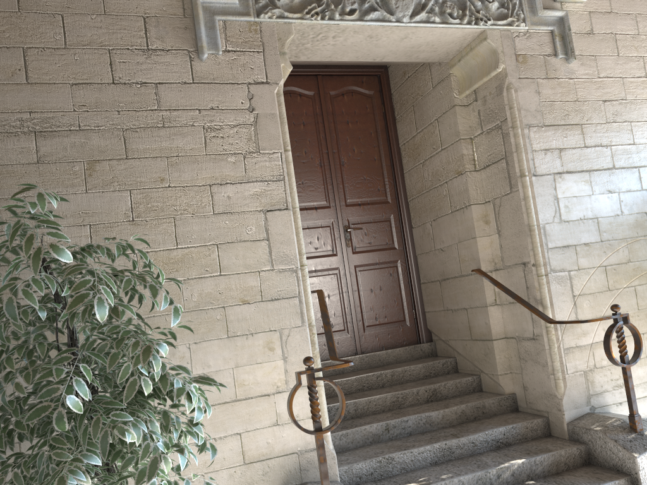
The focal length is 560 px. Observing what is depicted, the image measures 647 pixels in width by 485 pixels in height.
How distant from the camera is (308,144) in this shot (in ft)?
12.9

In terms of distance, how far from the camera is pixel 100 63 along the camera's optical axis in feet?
7.85

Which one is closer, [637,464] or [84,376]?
[84,376]

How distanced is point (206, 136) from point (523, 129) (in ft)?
5.60

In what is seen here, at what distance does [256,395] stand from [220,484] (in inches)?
15.5

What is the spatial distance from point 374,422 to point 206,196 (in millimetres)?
1513

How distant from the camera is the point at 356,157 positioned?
4.04 metres

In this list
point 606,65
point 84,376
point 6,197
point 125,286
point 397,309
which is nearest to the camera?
point 84,376

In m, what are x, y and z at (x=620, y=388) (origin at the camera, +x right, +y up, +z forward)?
(1.62, -0.65, 3.06)

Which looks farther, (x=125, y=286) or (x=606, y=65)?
(x=606, y=65)

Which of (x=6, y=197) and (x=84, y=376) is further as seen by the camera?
(x=6, y=197)

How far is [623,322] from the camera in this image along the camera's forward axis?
2.75 meters

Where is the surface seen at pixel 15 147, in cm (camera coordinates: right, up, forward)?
(-124, 49, 225)

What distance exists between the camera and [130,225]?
2359 mm

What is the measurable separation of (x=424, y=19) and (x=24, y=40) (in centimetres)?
189

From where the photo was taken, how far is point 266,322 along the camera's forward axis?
2496 mm

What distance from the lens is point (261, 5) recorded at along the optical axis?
8.64 ft

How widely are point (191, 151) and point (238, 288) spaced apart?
25.2 inches

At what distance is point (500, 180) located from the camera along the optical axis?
320 cm

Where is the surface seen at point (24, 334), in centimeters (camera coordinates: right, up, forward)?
(-100, -22, 187)

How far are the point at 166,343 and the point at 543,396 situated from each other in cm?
214

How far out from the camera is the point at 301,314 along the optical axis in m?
2.55

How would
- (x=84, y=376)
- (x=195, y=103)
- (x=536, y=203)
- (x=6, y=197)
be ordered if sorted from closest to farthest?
(x=84, y=376), (x=6, y=197), (x=195, y=103), (x=536, y=203)
